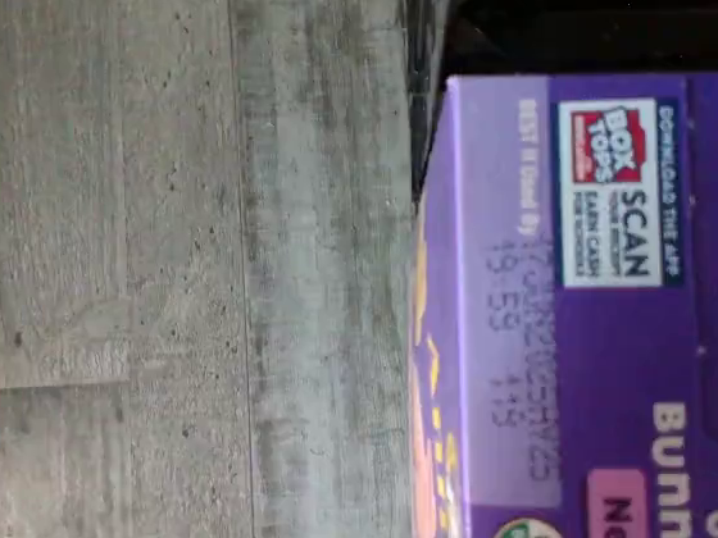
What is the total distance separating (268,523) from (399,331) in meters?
0.110

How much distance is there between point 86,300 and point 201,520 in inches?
4.70

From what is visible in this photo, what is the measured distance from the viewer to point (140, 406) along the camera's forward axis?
374mm

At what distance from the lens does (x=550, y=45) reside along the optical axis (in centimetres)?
25.5

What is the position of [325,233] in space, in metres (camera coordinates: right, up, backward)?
(-0.017, 0.017, -0.380)

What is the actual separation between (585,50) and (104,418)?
0.271 meters

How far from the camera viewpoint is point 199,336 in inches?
14.84

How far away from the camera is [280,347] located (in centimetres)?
37.5

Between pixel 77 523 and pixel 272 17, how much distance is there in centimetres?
26.2

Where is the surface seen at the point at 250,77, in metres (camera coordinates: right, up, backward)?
(-0.054, 0.095, -0.387)

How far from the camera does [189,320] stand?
0.378 m

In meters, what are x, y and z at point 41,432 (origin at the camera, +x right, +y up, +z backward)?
(-0.151, -0.078, -0.376)

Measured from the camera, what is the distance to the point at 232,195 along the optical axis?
382mm

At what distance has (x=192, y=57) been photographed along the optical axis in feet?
1.275

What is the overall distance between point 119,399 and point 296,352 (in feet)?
0.286

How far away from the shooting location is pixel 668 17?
0.812ft

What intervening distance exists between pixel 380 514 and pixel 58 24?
287 millimetres

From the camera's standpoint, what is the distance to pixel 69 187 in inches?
15.17
